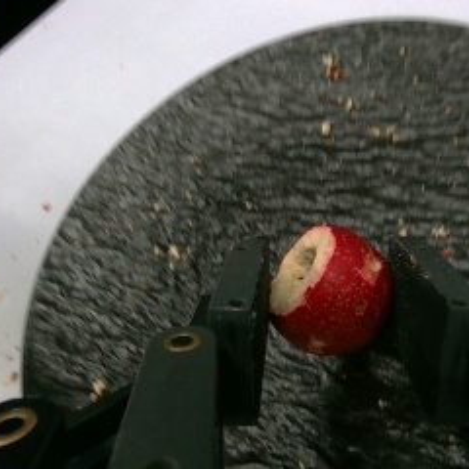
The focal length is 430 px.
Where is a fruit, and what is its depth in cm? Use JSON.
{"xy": [333, 278], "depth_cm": 8.6}
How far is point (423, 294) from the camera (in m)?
0.079
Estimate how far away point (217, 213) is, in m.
0.173
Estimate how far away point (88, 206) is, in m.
0.187
